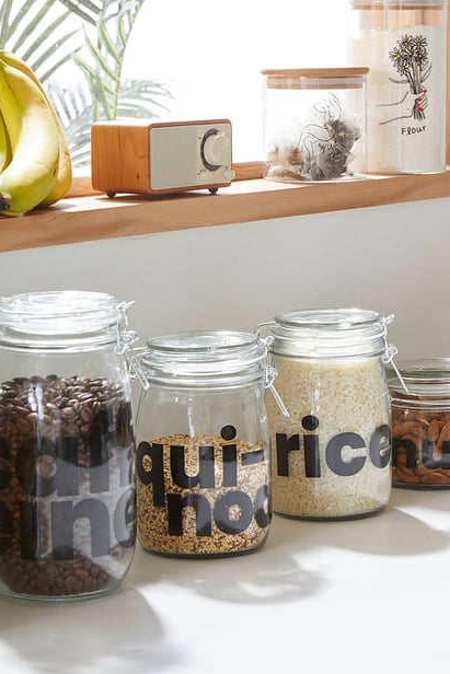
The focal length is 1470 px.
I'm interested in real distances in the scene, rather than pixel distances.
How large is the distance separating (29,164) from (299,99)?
357 millimetres

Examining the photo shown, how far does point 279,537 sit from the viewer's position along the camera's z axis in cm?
124

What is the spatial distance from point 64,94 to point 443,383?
492 millimetres

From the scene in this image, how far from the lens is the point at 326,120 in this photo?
1.52m

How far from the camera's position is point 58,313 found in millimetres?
1083

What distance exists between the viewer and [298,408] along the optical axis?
126cm

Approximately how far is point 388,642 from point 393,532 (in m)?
0.25

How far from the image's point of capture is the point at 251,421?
1186 millimetres

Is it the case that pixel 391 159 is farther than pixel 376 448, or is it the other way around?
pixel 391 159

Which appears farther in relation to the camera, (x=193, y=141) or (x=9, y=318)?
(x=193, y=141)

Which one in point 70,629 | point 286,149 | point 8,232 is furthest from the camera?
point 286,149

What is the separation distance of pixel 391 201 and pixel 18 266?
479 mm

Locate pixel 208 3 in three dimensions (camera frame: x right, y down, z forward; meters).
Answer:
(-0.02, -0.37, 1.62)

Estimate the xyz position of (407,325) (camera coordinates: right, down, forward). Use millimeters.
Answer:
(203, -13, 1623)

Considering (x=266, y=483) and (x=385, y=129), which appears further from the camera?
(x=385, y=129)

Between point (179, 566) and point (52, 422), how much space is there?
19cm

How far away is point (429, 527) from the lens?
1.26 metres

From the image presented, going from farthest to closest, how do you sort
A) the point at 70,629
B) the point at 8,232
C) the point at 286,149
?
the point at 286,149 → the point at 8,232 → the point at 70,629

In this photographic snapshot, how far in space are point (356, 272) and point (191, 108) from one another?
26 cm

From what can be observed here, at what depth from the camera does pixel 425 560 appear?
1.17 meters

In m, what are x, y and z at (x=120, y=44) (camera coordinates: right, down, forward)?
(-0.11, -0.31, 1.55)

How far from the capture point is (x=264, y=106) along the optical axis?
155cm

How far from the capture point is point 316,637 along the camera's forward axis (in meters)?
1.02
